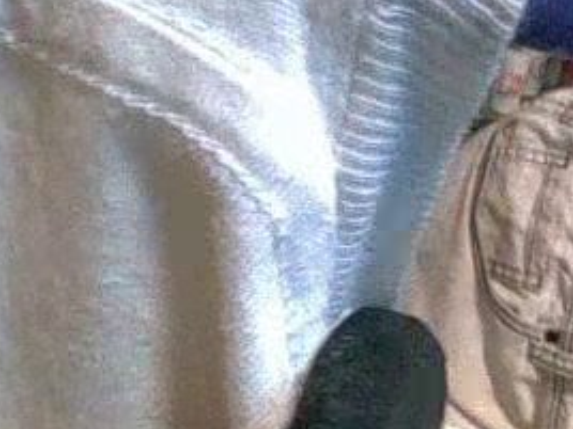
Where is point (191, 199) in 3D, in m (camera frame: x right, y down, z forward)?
(-0.009, -0.001, 0.092)

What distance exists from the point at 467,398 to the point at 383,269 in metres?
0.423

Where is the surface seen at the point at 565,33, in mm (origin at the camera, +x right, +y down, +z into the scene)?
(30, -20, 93)

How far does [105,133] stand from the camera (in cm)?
9.4

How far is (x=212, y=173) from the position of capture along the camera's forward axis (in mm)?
91

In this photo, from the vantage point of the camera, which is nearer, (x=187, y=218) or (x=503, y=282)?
(x=187, y=218)

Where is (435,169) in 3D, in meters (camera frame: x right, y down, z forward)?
(0.017, -0.005, 0.101)

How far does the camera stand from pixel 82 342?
0.100 meters

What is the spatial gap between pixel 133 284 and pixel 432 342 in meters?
0.033

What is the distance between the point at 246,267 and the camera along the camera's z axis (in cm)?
9.2

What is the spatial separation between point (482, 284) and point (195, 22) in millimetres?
427

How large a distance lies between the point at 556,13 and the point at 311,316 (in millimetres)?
42

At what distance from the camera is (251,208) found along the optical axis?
0.092 meters

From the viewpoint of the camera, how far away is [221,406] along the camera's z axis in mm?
93

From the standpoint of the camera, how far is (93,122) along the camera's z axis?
9.4cm

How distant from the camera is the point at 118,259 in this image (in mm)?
97

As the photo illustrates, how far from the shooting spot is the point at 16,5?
0.094 m

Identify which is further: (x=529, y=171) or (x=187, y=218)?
(x=529, y=171)
